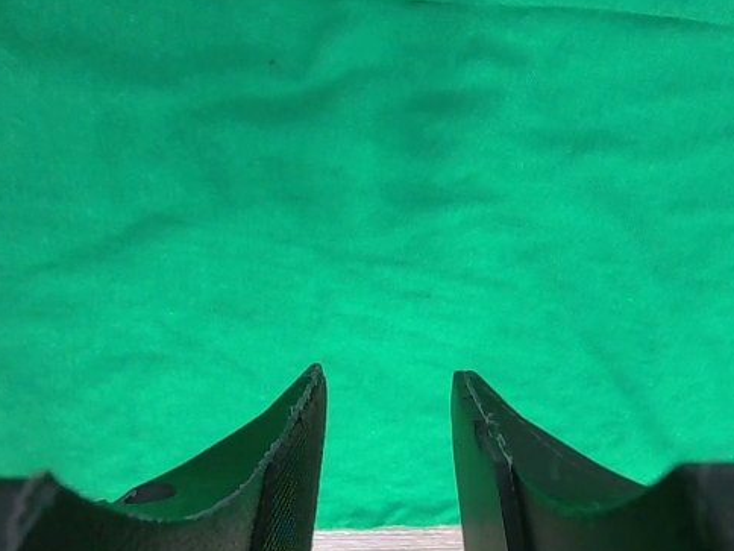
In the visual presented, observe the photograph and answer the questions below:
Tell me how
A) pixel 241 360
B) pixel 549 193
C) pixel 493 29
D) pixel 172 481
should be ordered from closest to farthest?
pixel 172 481, pixel 493 29, pixel 549 193, pixel 241 360

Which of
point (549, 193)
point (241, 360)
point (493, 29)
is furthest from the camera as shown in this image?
point (241, 360)

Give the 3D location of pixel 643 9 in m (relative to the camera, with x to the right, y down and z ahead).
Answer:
(0.078, -0.075, 0.166)

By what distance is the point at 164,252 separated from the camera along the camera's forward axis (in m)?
0.195

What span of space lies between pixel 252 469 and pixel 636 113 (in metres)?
0.159

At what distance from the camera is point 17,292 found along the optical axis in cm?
19.9

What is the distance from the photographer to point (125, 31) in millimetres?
162

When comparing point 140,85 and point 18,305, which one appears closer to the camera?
point 140,85

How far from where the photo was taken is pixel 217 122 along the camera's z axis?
17.6 centimetres

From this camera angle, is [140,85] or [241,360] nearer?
[140,85]

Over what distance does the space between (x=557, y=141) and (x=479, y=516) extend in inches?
4.94

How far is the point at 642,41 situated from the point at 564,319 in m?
0.098

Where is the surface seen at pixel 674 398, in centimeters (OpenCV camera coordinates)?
(13.2, 5.3, 24.4)

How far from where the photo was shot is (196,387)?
222 millimetres

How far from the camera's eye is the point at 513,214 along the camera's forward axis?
196 mm

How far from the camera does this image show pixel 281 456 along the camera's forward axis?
92mm

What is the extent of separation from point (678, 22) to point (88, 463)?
0.257 m

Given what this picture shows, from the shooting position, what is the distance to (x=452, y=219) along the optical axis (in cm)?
19.6

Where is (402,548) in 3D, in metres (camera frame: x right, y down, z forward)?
(0.017, 0.132, 0.280)

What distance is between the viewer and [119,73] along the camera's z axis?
0.167 m

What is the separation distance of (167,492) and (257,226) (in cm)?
12.5

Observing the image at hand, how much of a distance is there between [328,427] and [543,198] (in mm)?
121

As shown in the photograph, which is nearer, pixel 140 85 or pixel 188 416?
pixel 140 85
